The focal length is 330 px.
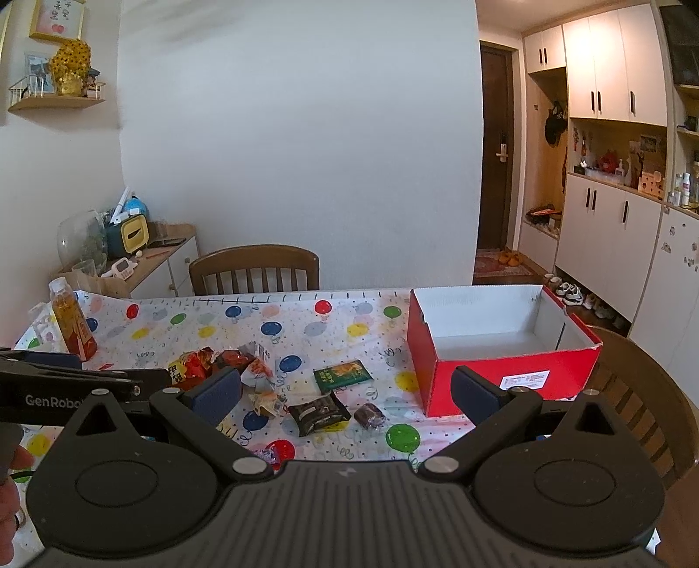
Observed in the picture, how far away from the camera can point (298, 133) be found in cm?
119.5

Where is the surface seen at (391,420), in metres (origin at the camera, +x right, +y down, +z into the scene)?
(0.063, 0.179, 0.430)

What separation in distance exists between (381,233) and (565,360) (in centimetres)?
109.1

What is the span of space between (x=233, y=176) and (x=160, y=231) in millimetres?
414

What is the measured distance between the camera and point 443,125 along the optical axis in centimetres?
119.9

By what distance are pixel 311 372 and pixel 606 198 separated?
7.370 feet

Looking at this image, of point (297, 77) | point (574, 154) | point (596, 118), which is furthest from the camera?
point (574, 154)

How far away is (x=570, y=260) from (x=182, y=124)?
2683 mm

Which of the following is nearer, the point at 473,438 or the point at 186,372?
the point at 473,438

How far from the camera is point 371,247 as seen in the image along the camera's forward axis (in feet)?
4.67

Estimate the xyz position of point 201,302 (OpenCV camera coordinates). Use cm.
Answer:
(-35.9, 2.4, 75.8)

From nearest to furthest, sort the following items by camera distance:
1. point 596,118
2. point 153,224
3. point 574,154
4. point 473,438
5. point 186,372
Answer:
point 473,438
point 186,372
point 153,224
point 596,118
point 574,154

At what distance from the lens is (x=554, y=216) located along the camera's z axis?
7.728 ft

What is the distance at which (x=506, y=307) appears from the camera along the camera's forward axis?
1.899 feet

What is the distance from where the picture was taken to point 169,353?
0.58 metres

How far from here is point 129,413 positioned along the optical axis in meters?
0.07

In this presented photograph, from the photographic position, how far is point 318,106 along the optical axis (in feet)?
3.78

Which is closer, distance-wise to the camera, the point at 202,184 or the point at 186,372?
the point at 186,372

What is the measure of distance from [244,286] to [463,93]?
1.19 metres

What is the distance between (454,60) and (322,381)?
52.96 inches

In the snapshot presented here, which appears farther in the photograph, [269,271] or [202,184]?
[202,184]

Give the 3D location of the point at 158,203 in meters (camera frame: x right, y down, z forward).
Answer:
(-0.852, -0.405, 1.269)

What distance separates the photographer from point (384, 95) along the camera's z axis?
1.14 m
